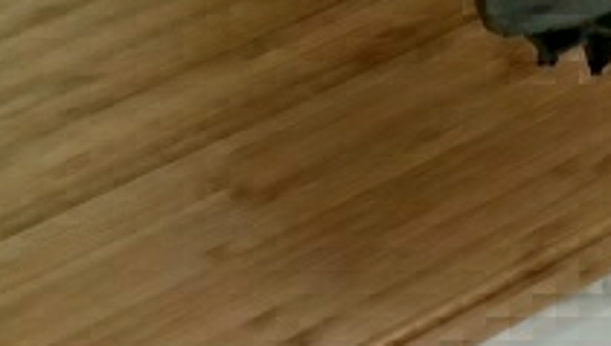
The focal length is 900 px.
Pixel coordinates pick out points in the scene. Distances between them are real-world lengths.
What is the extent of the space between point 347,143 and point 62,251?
133 millimetres

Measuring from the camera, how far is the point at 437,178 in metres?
0.404

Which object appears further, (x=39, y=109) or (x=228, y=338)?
(x=39, y=109)

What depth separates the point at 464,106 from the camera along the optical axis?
41.3 centimetres

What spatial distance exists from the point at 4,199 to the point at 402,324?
0.184 metres

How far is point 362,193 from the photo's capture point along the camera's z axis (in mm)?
405

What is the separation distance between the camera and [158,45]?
0.432 metres

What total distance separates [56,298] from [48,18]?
0.131 meters

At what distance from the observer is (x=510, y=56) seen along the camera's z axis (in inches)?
16.48

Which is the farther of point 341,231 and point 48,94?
point 48,94

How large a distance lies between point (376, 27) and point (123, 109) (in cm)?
12.2

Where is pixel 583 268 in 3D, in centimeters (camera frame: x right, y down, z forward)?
(12.4, 4.3, 39.1)

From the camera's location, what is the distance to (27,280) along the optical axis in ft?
1.329

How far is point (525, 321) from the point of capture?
0.400 m

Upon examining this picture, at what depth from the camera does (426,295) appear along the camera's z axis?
390mm

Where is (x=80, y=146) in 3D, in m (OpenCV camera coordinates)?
(-0.100, -0.011, 0.420)

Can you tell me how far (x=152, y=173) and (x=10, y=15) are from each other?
102 millimetres

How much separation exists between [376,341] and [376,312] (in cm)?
1.3

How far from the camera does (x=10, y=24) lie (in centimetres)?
44.0

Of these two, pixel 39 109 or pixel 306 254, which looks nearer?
pixel 306 254

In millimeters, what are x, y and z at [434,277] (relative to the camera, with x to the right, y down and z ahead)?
(57, 46, 392)
